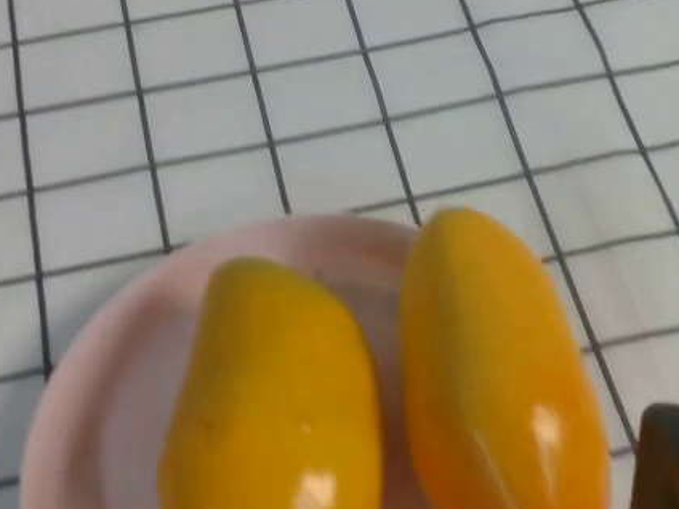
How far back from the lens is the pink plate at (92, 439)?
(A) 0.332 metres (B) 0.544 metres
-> A
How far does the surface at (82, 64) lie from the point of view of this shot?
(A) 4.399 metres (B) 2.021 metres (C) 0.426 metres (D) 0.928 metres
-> C
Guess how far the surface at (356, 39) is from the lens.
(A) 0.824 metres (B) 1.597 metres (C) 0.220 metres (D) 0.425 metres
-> D
